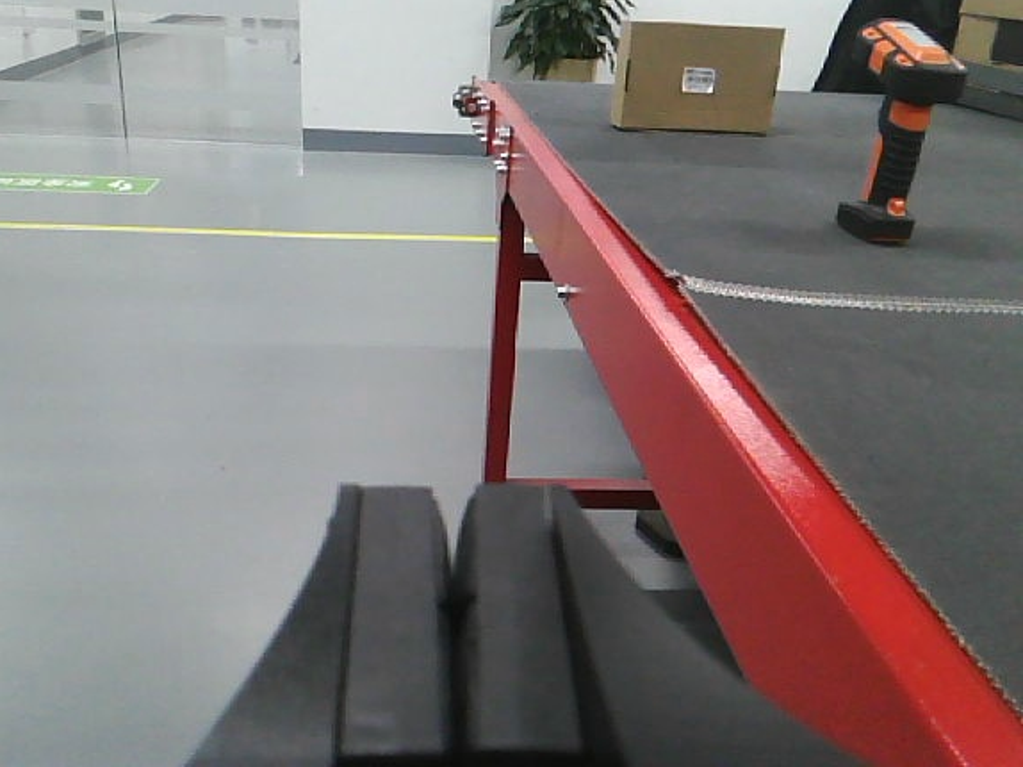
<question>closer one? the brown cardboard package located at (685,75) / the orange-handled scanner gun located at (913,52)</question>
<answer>the orange-handled scanner gun</answer>
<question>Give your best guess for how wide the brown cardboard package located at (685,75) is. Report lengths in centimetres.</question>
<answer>12.9 cm</answer>
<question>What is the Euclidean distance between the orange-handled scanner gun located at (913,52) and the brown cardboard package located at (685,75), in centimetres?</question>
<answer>32.5 cm</answer>
